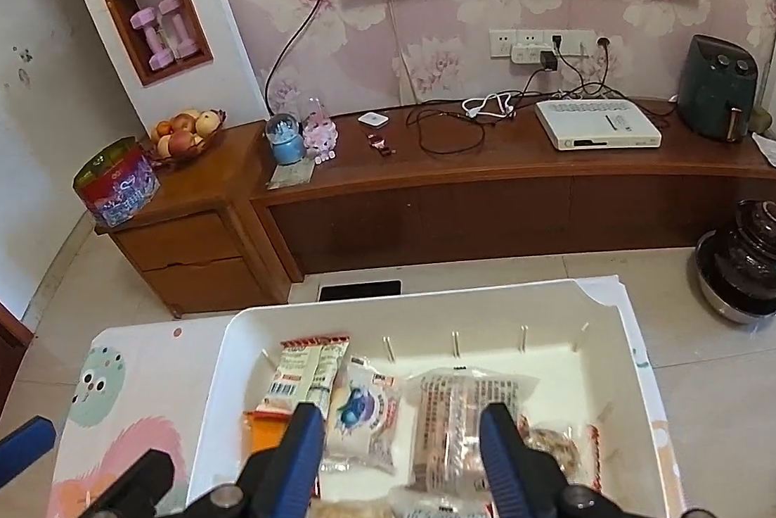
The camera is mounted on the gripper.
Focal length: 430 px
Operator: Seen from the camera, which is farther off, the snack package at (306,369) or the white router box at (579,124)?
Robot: the white router box
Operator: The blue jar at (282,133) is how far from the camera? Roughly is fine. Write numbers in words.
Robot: one hundred fifteen centimetres
